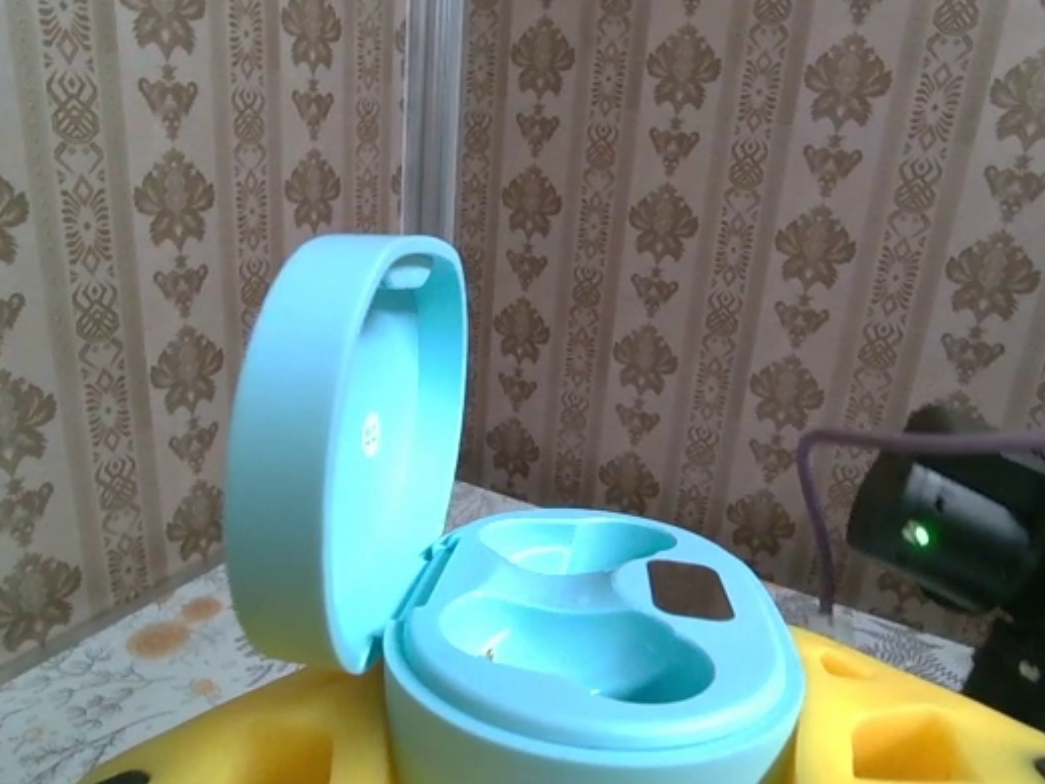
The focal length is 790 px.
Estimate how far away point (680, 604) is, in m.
0.08
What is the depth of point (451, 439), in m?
0.11
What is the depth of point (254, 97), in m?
0.62
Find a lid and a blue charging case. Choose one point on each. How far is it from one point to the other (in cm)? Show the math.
Lid: at (328, 600), depth ~ 6.0 cm
Blue charging case: at (547, 620), depth ~ 7.7 cm
Gap across the image ~ 1.8 cm
Depth gap = 7.7 - 6.0 = 1.7 cm
Distance = sqrt(gap across the image**2 + depth gap**2) = sqrt(1.8**2 + 1.7**2) = 2.5 cm
